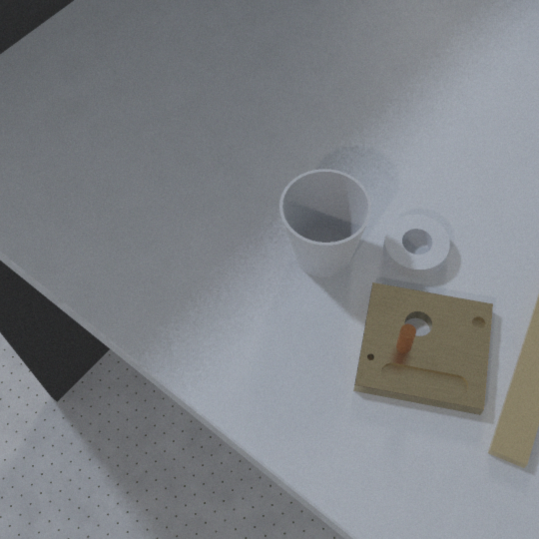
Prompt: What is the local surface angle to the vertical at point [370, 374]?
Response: ~90 deg.

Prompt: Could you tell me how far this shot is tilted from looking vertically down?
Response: ~30 deg.

